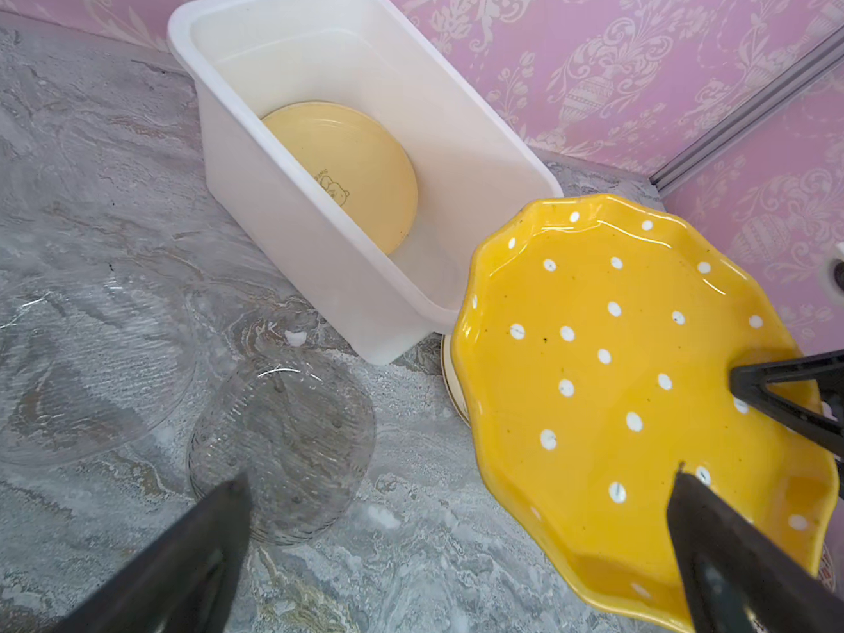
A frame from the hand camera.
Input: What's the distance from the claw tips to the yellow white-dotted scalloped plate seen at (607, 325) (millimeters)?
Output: Approx. 169 mm
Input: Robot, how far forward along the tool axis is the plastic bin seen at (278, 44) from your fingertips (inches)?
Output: Approx. 16.0 in
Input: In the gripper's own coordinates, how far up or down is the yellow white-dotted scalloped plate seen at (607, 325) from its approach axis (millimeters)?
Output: 54 mm down
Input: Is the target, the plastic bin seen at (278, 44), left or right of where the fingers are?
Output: Left
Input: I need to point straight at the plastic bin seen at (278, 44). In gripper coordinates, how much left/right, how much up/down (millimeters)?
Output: 172 mm left, 68 mm up
